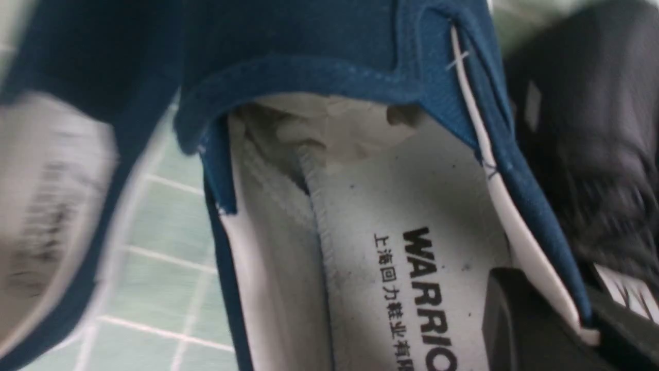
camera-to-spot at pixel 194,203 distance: 27 cm
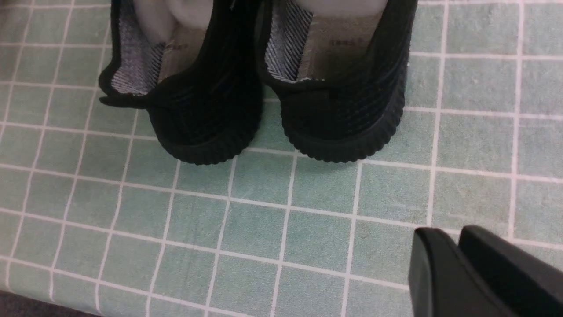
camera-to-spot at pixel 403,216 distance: 27 cm
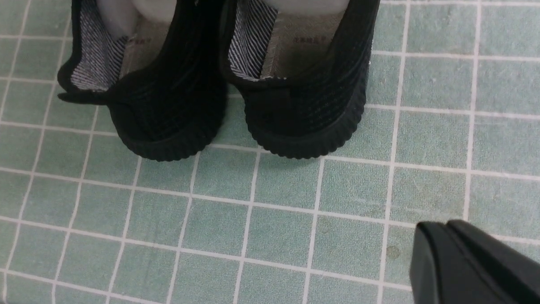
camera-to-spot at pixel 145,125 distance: 26 cm
